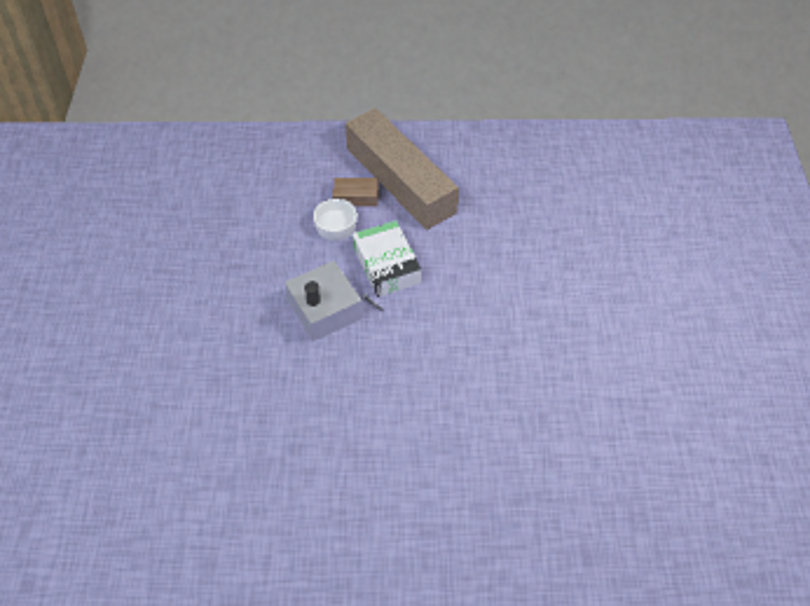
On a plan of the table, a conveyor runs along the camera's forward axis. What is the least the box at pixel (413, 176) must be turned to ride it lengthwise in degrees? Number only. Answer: 35
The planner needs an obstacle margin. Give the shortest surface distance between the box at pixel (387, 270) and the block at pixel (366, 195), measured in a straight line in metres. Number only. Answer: 0.049
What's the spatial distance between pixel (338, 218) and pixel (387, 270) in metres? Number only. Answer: 0.116
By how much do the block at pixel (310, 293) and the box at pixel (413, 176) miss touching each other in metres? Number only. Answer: 0.126
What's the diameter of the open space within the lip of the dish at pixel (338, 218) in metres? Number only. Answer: 0.048
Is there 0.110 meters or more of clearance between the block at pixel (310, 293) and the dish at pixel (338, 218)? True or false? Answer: false
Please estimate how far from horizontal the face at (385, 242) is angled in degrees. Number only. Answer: 0
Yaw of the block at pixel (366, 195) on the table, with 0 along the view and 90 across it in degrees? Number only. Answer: 89
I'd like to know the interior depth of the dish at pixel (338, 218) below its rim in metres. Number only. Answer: 0.016
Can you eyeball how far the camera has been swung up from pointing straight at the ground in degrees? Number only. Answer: 37
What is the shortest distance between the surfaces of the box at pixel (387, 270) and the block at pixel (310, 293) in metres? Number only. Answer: 0.028
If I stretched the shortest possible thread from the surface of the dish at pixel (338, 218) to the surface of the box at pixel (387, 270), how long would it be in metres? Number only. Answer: 0.015
